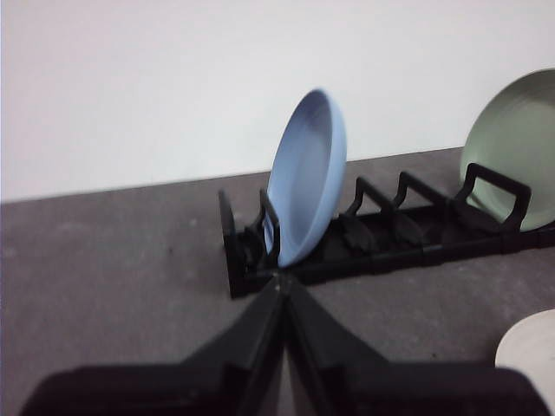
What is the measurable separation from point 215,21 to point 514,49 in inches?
22.83

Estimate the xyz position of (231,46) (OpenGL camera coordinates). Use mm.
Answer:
(-88, 275, -668)

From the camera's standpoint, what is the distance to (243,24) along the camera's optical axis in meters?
0.659

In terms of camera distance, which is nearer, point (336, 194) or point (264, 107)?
point (336, 194)

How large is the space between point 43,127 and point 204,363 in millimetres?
716

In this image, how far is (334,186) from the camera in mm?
346

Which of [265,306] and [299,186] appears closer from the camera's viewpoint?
[265,306]

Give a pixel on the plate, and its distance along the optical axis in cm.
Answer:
(532,347), 30.1 cm

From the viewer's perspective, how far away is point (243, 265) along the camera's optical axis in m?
0.408

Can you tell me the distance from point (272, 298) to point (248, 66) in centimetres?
64.1

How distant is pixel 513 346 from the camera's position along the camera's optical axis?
0.297 metres

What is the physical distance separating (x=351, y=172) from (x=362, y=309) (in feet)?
1.309

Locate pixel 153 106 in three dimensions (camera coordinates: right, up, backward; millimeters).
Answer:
(-225, 176, -679)

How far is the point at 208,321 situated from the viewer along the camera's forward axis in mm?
372

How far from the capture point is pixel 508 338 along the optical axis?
0.301 m

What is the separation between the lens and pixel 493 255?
455 mm

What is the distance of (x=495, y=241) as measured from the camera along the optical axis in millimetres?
451

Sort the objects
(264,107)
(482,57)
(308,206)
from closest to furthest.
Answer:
(308,206)
(264,107)
(482,57)
